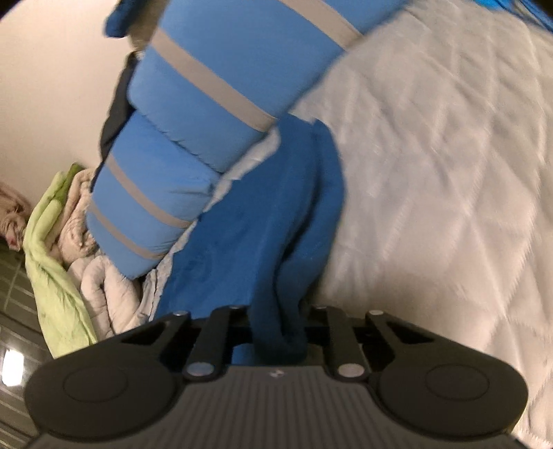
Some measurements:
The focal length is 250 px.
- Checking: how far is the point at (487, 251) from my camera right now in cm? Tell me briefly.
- Looks like 10.9 centimetres.
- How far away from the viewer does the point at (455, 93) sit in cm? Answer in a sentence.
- I'd say 15.4 centimetres.
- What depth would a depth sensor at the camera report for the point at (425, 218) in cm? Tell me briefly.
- Approximately 15.2 centimetres.
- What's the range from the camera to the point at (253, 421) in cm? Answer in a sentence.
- It's 4.0 centimetres away.
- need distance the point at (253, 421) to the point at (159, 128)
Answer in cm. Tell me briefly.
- About 60.3 centimetres, straight-line.
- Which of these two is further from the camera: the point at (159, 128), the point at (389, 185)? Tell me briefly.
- The point at (159, 128), by depth.
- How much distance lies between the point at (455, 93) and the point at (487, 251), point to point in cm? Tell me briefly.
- Looks like 14.0 centimetres.
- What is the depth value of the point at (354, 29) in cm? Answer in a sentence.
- The camera is 29.3 centimetres from the point at (354, 29).
